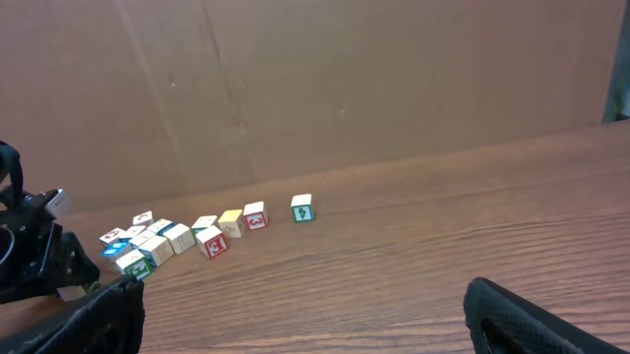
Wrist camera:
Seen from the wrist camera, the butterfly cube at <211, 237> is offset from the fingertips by 0.141 meters left.
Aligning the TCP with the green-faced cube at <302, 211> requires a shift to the left.
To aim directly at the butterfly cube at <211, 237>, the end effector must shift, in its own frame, down.
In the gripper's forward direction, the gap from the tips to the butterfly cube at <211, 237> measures 0.290 meters.
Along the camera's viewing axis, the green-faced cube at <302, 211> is 0.477 meters out.
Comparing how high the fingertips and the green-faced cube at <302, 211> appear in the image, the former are lower.
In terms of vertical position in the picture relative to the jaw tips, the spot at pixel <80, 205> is further up.
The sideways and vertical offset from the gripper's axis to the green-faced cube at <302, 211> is 0.017 meters left and 0.176 meters down.
